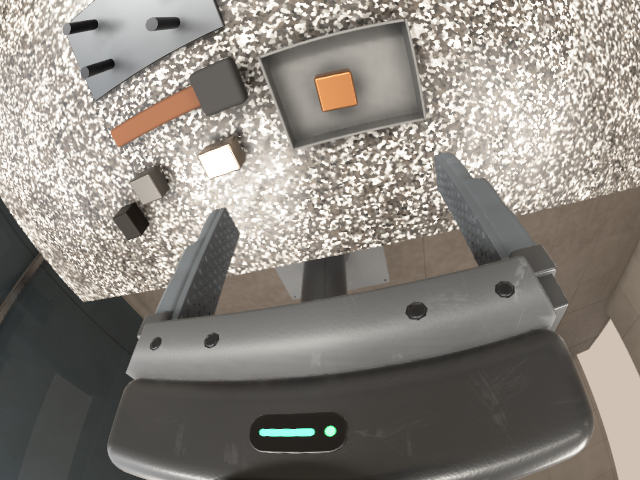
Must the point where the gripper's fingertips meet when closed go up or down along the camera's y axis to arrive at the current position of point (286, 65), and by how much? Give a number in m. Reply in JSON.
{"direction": "up", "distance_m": 0.160}

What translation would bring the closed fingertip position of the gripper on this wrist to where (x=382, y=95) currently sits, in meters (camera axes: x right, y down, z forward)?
(0.063, -0.134, 0.145)

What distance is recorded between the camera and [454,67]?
27.2 centimetres

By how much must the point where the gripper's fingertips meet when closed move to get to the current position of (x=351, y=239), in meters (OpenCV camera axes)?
(0.040, 0.022, 0.278)

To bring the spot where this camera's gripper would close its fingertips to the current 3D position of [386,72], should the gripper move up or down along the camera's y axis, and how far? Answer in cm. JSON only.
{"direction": "up", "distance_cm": 15.5}

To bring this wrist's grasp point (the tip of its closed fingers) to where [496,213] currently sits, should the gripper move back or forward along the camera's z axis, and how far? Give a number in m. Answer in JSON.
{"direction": "back", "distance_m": 0.061}

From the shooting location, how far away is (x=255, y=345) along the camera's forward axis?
6.6 cm

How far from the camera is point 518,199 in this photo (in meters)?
0.38

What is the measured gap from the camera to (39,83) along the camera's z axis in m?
0.26

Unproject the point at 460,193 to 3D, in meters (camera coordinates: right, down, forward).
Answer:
(0.055, -0.018, 0.108)

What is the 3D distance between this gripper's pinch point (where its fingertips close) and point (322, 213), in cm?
25.1

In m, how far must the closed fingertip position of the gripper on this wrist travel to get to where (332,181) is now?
0.23

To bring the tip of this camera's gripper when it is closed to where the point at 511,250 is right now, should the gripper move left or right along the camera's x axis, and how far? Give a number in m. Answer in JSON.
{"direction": "right", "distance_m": 0.053}

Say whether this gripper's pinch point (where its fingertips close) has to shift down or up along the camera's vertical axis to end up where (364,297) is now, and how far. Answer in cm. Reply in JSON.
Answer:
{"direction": "down", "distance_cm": 3.6}

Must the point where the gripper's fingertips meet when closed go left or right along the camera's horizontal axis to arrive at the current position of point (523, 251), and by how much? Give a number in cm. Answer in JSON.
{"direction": "right", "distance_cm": 5.5}

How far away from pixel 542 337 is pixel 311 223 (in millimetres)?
376

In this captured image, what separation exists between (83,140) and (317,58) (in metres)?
0.34

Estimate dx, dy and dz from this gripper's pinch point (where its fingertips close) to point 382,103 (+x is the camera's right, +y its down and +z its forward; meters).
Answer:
(0.064, -0.127, 0.151)

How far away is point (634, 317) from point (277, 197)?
3.16 metres

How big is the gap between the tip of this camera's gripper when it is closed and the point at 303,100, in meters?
0.20
